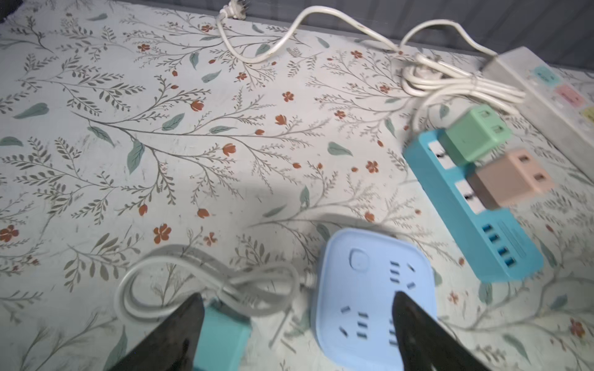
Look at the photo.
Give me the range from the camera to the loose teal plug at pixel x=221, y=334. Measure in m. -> 0.151 meters
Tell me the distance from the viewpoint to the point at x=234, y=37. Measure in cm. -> 32.1 centimeters
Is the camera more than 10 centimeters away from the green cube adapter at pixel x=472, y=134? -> yes
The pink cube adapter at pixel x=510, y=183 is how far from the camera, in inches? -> 7.4 inches
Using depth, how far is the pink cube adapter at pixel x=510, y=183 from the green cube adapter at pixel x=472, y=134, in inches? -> 2.0 inches
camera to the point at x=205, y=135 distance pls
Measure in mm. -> 246 millimeters
